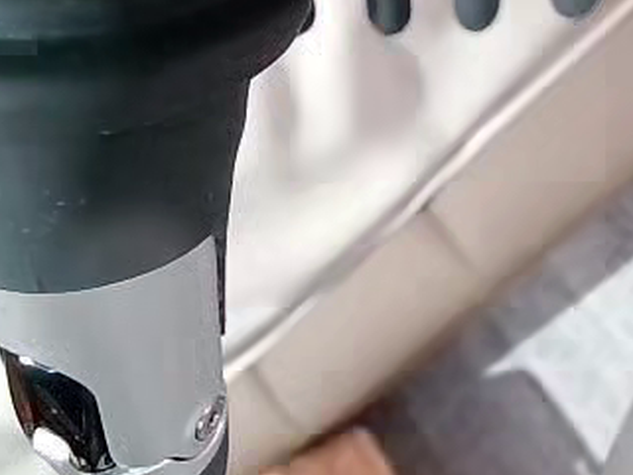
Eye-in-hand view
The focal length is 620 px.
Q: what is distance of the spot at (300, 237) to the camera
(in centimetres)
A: The camera is 42.2 centimetres from the spot at (300, 237).
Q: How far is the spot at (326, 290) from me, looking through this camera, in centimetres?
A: The spot at (326, 290) sits about 46.3 centimetres away.
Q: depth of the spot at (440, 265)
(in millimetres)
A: 440 millimetres or so.
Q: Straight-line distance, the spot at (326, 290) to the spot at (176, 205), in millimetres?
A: They're about 366 millimetres apart.
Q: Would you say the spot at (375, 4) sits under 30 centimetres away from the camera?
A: yes
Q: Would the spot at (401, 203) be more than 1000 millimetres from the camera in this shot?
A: no
